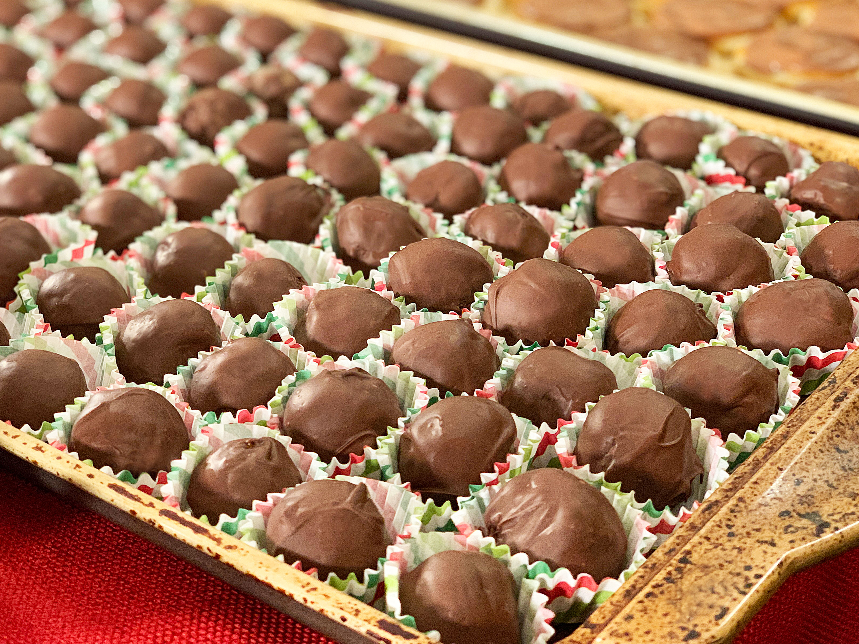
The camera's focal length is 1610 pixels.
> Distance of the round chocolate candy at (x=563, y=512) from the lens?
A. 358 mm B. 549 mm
A
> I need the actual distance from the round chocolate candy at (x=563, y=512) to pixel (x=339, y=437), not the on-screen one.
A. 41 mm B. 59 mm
B
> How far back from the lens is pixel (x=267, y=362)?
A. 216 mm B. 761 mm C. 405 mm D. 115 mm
C
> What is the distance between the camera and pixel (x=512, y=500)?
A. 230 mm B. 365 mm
B
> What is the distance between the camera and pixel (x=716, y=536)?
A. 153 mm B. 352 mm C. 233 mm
B
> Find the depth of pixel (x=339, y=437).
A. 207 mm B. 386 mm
B
